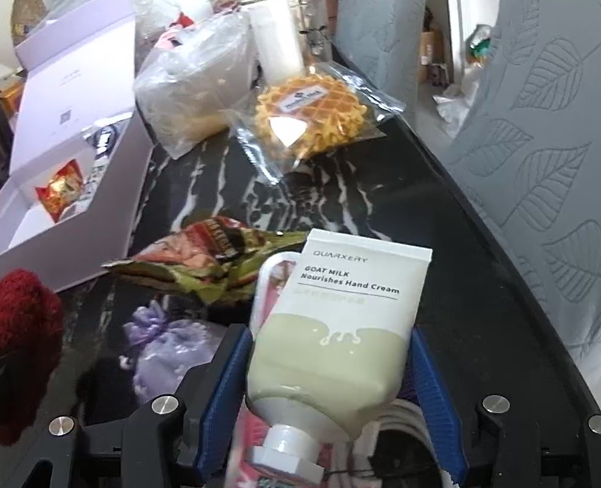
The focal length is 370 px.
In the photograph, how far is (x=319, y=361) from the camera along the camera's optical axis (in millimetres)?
103

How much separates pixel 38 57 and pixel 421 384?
695 mm

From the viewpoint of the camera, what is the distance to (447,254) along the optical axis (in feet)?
0.678

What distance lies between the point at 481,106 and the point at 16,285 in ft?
1.952

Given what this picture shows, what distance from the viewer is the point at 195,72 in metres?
0.341

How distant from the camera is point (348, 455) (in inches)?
5.04

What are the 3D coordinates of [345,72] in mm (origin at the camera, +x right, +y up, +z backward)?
(39, 158, -314)

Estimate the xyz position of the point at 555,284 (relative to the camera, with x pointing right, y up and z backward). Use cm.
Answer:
(28.9, -4.8, -34.9)

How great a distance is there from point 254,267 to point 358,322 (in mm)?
91

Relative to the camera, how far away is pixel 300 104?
280mm

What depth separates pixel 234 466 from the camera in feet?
0.442

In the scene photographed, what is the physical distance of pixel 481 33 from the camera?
61.40 inches

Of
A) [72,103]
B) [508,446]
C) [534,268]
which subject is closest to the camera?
[508,446]

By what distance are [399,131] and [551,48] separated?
0.265 metres

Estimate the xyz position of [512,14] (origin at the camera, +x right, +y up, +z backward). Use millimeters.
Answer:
(296, 329, -387)

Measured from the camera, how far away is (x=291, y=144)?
271mm

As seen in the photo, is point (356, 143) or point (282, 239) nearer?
point (282, 239)

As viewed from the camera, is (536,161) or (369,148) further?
(536,161)

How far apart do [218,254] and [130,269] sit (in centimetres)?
5.0

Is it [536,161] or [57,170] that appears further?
[57,170]

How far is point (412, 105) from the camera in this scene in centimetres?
68.2

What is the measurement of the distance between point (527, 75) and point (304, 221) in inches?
15.13

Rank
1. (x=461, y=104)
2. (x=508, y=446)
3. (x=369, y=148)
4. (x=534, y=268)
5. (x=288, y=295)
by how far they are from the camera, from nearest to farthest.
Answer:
(x=508, y=446)
(x=288, y=295)
(x=369, y=148)
(x=534, y=268)
(x=461, y=104)
